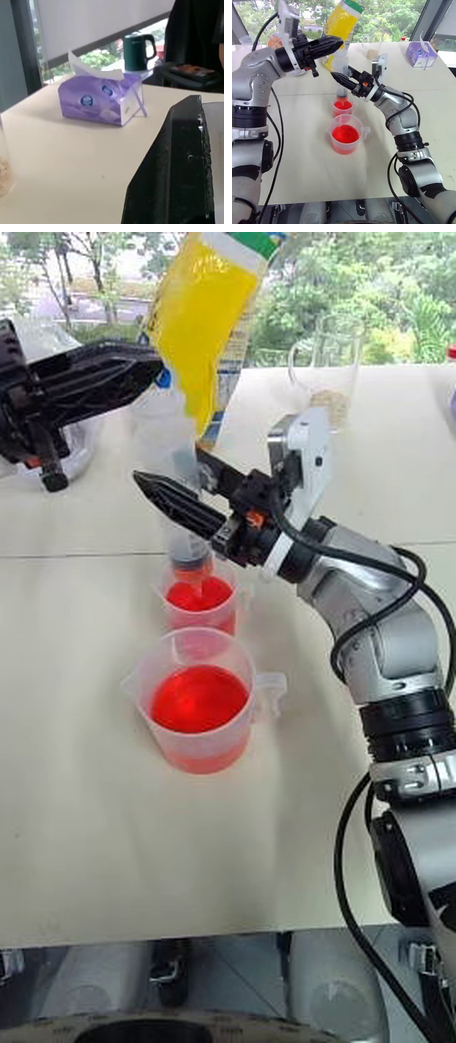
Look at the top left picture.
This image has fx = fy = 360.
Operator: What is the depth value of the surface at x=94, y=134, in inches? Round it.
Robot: 23 in
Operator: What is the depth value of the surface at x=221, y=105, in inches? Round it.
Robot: 4 in
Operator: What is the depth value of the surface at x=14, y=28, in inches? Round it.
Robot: 40 in
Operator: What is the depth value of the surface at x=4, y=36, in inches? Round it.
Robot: 41 in
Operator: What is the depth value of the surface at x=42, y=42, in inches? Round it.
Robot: 41 in
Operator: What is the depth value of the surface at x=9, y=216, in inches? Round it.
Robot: 18 in
